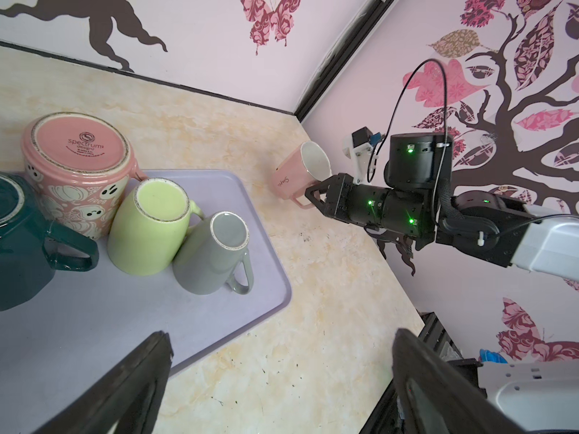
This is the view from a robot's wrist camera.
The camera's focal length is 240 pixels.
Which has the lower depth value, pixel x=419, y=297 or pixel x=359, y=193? Pixel x=359, y=193
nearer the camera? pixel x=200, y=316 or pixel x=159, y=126 Pixel x=200, y=316
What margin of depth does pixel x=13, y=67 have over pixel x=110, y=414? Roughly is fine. 0.26 meters
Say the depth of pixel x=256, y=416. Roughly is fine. 0.31 meters
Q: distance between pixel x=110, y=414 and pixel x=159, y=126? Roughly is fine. 0.48 meters
